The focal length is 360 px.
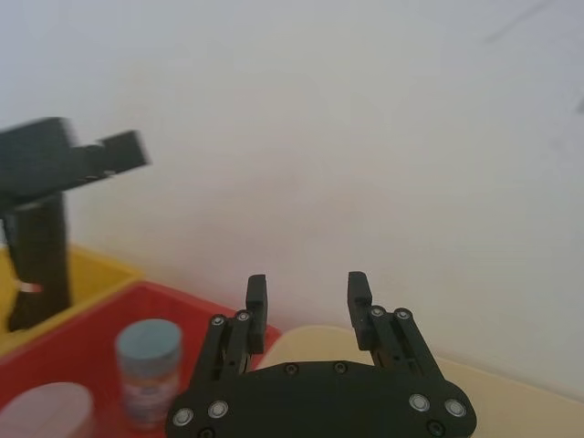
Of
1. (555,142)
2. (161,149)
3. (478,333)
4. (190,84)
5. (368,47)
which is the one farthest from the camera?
(161,149)

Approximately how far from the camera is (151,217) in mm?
424

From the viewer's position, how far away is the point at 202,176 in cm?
38.0

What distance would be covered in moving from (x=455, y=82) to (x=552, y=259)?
15.5 centimetres

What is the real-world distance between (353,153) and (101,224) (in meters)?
0.340

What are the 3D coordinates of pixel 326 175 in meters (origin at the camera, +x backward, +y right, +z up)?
(-0.328, 0.030, 0.039)

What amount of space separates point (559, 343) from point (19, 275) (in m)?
0.481

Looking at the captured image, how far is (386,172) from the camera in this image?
30.5cm

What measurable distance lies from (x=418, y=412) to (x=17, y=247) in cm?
36.2

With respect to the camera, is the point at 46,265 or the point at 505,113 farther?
the point at 46,265

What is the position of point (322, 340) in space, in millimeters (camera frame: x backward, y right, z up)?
(-339, 27, -116)

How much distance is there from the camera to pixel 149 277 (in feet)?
1.475

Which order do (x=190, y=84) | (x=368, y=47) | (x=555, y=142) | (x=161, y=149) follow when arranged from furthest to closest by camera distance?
1. (x=161, y=149)
2. (x=190, y=84)
3. (x=368, y=47)
4. (x=555, y=142)

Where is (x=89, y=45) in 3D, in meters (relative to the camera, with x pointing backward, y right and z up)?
(-0.388, -0.223, 0.190)

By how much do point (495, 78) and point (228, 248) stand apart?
0.948ft

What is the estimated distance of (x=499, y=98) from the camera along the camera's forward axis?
0.833 feet

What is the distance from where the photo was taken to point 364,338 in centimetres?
14.7

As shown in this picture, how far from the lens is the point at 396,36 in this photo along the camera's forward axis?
0.270m

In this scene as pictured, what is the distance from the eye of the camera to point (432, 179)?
29.2cm

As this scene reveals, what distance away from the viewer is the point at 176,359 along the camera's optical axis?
29.0cm

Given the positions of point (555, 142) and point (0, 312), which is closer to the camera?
point (555, 142)

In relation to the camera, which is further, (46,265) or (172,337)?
(46,265)

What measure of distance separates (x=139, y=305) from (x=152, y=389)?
12.3 centimetres
